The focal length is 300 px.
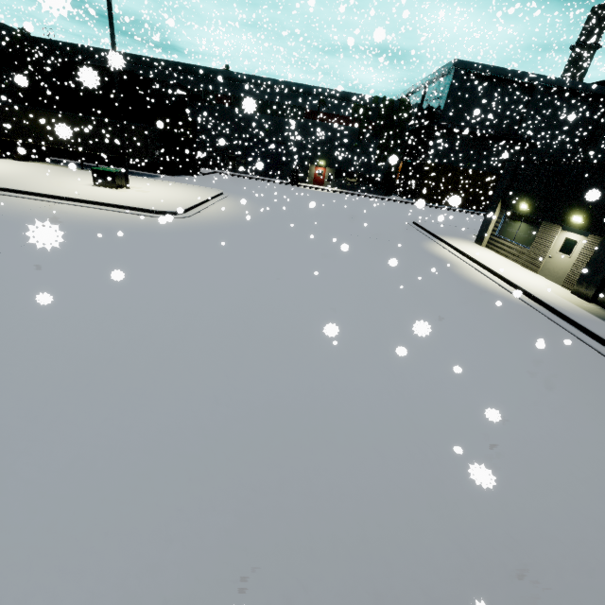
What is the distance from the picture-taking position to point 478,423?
5.36 metres

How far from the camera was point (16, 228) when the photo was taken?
10.6 metres

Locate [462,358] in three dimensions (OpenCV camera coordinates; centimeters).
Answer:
(382, 134, 721)

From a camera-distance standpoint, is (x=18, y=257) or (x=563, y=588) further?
(x=18, y=257)

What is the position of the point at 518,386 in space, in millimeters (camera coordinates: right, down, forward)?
(4669, 1808, 6539)

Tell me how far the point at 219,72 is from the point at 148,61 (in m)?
8.17

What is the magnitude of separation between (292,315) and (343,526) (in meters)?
5.00

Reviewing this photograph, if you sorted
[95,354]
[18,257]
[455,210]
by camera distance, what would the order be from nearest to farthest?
[95,354] < [18,257] < [455,210]

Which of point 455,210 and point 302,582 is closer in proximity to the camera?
point 302,582

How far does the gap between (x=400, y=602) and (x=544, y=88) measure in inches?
2049

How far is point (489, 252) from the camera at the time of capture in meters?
17.6

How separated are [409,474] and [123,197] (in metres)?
18.6

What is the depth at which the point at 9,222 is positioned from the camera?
36.3 ft

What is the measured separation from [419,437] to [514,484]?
53.4 inches

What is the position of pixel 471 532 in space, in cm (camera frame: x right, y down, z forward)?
(204, 278, 365)

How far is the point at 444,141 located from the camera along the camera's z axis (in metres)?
38.8

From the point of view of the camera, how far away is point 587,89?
3553 cm

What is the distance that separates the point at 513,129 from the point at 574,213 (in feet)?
112

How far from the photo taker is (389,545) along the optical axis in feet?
11.1

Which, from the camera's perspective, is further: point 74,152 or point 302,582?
point 74,152

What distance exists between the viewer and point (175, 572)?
115 inches

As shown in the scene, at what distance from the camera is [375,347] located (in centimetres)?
711

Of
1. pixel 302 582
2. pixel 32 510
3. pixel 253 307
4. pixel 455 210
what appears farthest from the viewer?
pixel 455 210
